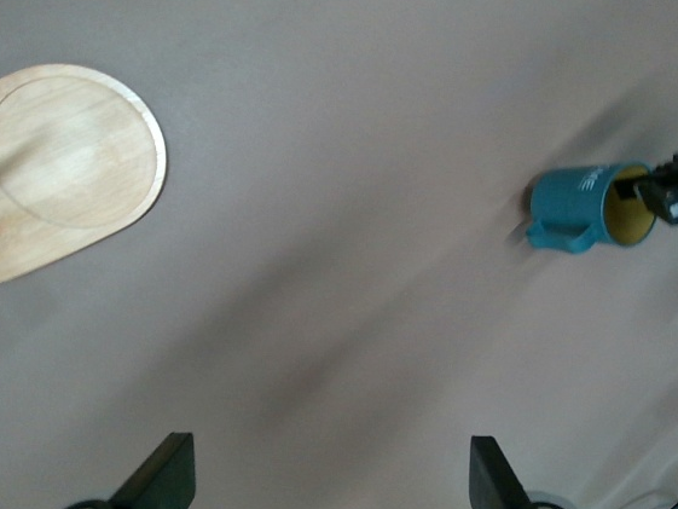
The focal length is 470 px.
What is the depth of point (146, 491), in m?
0.117
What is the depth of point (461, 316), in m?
0.529
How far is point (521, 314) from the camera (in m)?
0.556
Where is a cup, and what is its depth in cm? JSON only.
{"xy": [578, 207], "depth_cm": 45.5}
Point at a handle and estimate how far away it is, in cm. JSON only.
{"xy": [578, 241], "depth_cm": 45.5}
